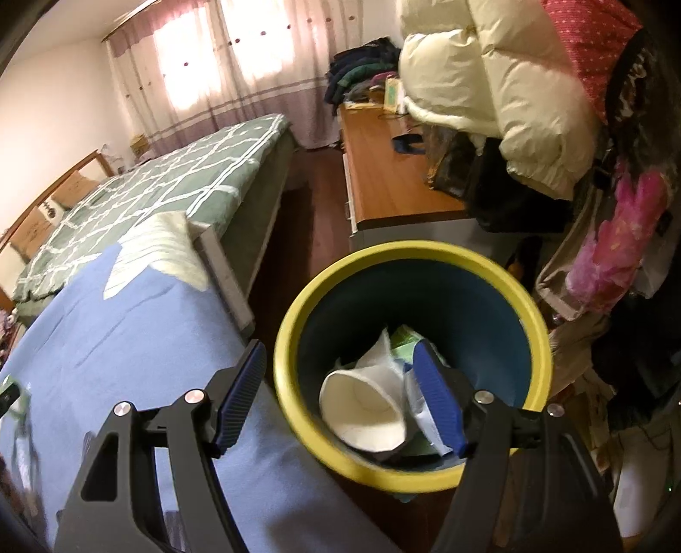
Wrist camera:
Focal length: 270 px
Question: depth of the yellow-rimmed trash bin at (530, 341)
No need to be exact.
Answer: 185 mm

Question: How much distance separates the camera from the white paper cup at (362, 406)? No need to be exact.
Answer: 215 mm

Question: Depth reading at point (137, 365)? No need to be exact.
Answer: 154 mm

Question: Estimate the camera's range to point (494, 109). No need to be exact.
Answer: 192 mm

Question: Between the white paper cup at (362, 406) and the yellow-rimmed trash bin at (530, 341), how far is it? No need to be exact.
Answer: 163 mm

Question: At what distance from the camera does point (435, 412) appear? No need to be exact.
Answer: 84 mm

Question: Report the depth value at point (448, 146). No need to be exact.
Answer: 494 mm

Question: what is distance of point (440, 392) to the camera
No need to be exact.
Answer: 82 mm

